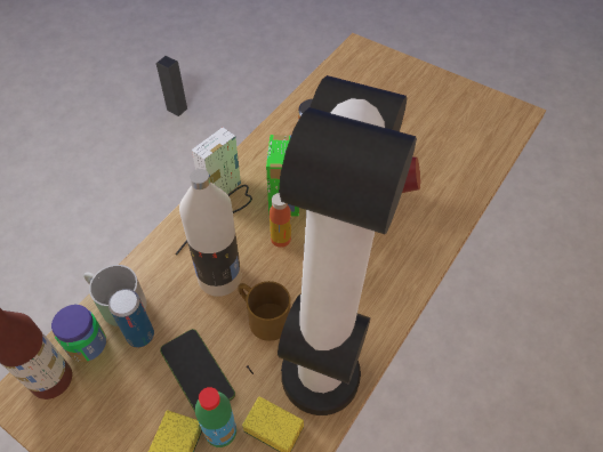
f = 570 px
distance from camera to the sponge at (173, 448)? About 92.2 cm.
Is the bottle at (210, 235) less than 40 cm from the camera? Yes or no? No.
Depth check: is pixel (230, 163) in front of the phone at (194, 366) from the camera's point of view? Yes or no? No.
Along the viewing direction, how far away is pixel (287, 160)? About 57.0 cm.
